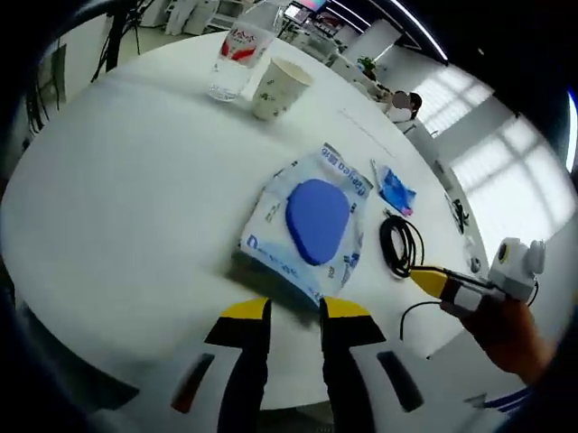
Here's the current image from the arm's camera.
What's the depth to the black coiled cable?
10.5 inches
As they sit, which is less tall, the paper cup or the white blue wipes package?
The white blue wipes package
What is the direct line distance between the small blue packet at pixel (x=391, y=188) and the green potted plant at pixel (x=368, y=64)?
144.0 inches
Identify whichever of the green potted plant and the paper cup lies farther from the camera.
The green potted plant
